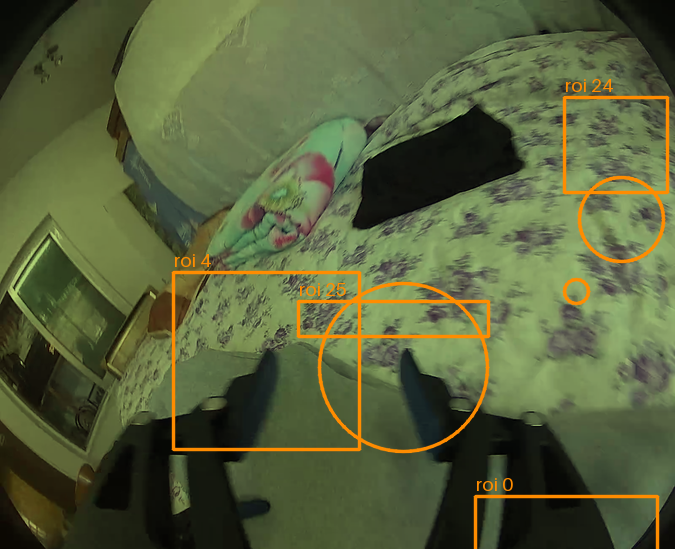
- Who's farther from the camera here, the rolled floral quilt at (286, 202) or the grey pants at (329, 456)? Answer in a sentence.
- The farther one is the rolled floral quilt.
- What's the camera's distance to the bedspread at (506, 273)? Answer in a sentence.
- The depth is 19.5 centimeters.
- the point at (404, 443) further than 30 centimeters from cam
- nope
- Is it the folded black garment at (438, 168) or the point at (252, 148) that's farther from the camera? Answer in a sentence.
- The more distant is the point at (252, 148).
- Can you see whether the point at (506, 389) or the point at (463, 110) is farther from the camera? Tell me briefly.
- the point at (463, 110)
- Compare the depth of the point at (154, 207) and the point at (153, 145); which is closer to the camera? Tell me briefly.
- the point at (153, 145)
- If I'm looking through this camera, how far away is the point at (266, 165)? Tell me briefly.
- Estimated at 87.3 centimeters.
